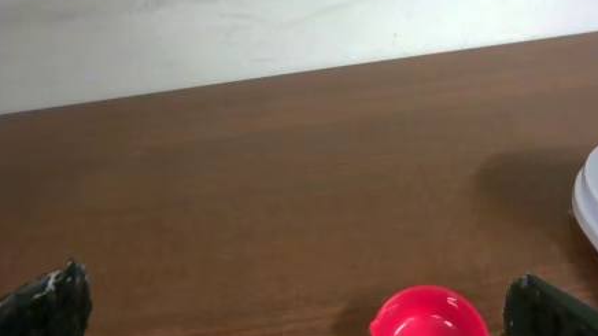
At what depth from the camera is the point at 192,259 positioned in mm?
346

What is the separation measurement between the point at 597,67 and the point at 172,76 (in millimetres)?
540

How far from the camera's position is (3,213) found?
1.419 feet

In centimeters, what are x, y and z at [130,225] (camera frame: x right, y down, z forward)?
(-14.5, 4.9, 39.0)

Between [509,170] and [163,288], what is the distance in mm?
295

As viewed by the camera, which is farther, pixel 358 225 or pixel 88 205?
pixel 88 205

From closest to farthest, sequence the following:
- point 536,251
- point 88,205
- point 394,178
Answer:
point 536,251 < point 394,178 < point 88,205

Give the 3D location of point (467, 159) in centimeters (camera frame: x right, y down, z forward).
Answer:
(15.2, -0.8, 40.0)

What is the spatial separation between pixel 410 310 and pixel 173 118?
0.392 m

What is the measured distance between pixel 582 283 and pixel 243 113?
38.0cm

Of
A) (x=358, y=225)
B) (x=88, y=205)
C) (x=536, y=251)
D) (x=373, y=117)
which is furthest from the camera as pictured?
(x=373, y=117)

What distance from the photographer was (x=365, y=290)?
0.986 feet

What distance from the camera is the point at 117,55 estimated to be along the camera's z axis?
60.0 centimetres

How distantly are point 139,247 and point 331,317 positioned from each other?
0.562 ft

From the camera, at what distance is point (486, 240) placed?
1.050 ft

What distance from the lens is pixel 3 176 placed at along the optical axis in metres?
0.489

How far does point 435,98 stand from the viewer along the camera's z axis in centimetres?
50.3

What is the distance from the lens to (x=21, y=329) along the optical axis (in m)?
0.074

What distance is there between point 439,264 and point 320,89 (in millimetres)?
309

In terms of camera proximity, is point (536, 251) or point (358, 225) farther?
point (358, 225)

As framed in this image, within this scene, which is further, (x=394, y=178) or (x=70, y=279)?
(x=394, y=178)

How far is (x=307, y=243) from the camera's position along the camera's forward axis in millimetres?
343

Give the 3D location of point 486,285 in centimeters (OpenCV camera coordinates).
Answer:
(12.0, 7.6, 28.9)
